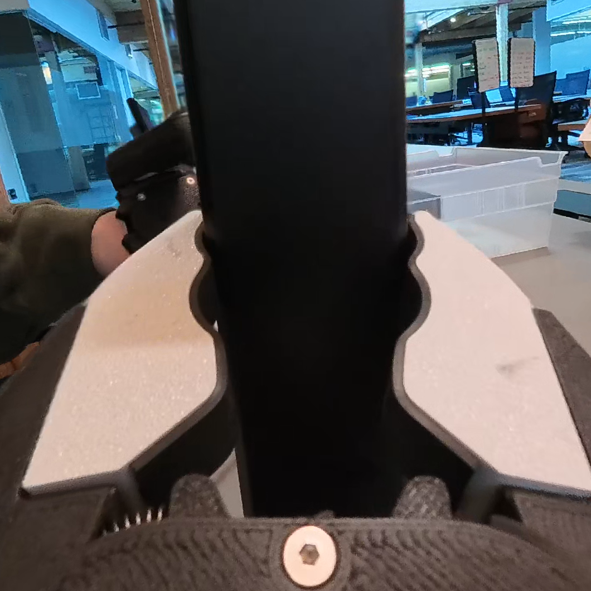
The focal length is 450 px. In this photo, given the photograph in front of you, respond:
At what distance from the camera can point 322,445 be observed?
12.4cm

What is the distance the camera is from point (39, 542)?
0.196ft

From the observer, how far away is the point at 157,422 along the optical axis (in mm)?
72

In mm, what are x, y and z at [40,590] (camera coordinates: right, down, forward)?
(-26, 30, 52)

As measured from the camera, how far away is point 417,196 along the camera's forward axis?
0.42 meters

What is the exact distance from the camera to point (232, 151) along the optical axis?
0.309ft

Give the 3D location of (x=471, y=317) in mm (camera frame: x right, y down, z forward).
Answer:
(35, 4, 89)

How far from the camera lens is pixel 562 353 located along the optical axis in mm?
81

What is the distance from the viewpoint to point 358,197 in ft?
0.33

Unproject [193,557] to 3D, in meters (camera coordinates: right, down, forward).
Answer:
(-0.011, 0.028, 0.054)

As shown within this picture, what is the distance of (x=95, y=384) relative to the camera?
0.256 feet

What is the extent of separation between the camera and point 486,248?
465 millimetres
